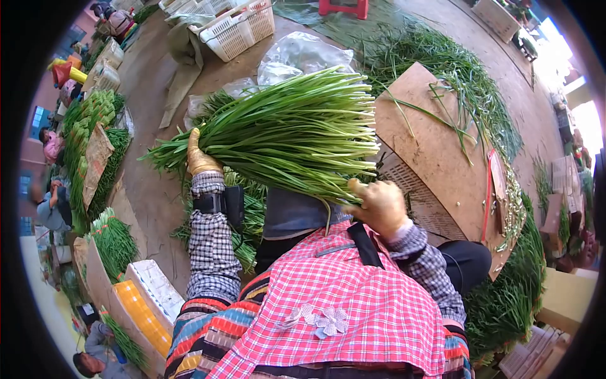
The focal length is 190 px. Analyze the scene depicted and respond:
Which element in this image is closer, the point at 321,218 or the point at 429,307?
the point at 429,307

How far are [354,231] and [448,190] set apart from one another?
32.3cm

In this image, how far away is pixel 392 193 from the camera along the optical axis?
0.333 metres

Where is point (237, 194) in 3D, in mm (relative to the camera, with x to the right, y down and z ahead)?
(-140, -5, 343)

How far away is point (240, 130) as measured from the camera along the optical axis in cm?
34.6

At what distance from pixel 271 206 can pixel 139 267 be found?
1.010 m

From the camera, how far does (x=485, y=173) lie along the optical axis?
44.7cm

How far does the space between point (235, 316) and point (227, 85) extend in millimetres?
988

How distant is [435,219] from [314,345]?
61.7 centimetres

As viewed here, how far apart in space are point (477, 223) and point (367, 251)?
1.468 ft

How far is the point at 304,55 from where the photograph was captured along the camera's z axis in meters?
0.865

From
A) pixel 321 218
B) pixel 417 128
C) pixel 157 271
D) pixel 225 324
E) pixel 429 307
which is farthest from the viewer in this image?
pixel 157 271

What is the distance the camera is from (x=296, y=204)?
41.0cm

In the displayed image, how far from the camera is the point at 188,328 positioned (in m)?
0.147

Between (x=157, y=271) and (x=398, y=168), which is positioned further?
(x=157, y=271)

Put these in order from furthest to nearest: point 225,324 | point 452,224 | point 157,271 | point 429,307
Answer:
point 157,271, point 452,224, point 429,307, point 225,324

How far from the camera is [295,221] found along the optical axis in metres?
0.408

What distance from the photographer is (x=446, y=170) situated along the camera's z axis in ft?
1.461

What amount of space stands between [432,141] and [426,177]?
0.110 m

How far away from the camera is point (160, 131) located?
895 millimetres

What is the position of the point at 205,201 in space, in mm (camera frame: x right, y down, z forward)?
(-201, 8, 326)

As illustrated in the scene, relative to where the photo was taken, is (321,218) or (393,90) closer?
(321,218)

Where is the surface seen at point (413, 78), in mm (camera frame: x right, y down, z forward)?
(310, -365, 452)
